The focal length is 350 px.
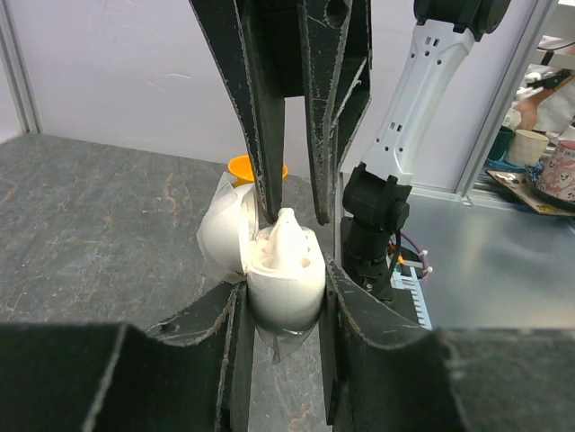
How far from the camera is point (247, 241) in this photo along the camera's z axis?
11.0 cm

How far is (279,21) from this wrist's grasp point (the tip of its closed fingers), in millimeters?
106

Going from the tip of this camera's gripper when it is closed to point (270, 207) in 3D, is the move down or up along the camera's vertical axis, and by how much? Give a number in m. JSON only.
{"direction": "up", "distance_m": 0.023}

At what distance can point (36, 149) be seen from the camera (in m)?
0.725

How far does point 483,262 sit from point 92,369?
665 mm

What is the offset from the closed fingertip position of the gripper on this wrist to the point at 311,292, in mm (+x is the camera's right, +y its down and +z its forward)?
(7, 3, -49)

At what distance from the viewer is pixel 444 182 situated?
2.655ft

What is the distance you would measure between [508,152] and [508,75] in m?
0.366

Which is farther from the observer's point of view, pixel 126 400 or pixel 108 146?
pixel 108 146

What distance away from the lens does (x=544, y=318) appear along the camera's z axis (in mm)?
498

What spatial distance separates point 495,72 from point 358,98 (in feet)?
2.158

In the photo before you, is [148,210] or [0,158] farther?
[0,158]

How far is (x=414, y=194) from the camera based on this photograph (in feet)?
2.565

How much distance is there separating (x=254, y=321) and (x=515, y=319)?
1.677 feet

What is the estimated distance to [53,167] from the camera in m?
0.673

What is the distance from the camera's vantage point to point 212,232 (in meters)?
0.105

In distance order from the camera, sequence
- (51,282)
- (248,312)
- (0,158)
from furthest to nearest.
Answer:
(0,158), (51,282), (248,312)

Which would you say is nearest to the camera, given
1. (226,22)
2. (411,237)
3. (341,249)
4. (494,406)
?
(494,406)

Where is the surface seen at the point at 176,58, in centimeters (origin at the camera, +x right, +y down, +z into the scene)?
(-24.0, -32.9, 72.2)

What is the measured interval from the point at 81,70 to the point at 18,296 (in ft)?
1.804

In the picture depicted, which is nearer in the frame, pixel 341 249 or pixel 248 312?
pixel 248 312

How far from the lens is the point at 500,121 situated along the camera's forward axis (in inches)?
28.32

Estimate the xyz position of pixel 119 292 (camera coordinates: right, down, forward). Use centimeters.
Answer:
(-21.8, 9.4, 44.0)

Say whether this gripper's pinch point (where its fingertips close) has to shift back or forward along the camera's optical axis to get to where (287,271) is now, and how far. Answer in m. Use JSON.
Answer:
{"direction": "back", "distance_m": 0.050}

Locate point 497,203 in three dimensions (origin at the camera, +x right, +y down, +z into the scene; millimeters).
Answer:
(465, -31, 794)

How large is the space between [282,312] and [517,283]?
0.593 m

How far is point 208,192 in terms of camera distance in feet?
2.219
